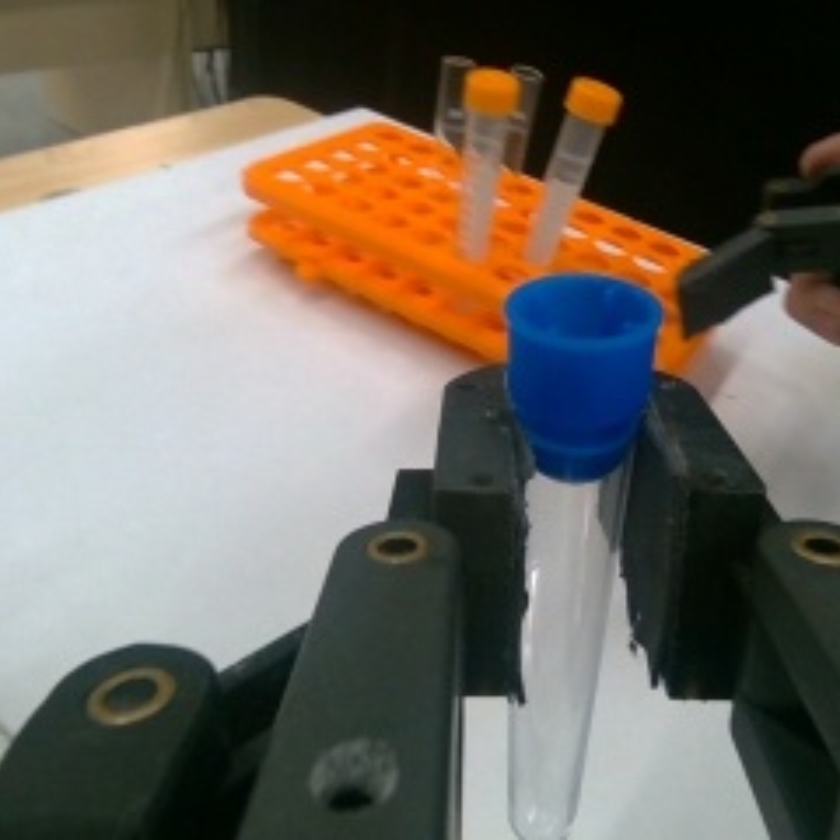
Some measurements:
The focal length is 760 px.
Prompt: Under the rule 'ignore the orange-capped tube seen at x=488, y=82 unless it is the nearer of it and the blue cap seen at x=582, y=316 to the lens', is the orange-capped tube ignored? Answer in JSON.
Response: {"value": "yes"}

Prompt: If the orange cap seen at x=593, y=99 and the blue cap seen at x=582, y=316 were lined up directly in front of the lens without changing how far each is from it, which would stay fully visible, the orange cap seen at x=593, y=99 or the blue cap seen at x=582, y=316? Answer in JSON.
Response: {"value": "the blue cap"}

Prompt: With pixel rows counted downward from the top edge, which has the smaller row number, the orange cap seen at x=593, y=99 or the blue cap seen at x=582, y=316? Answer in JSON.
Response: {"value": "the orange cap"}

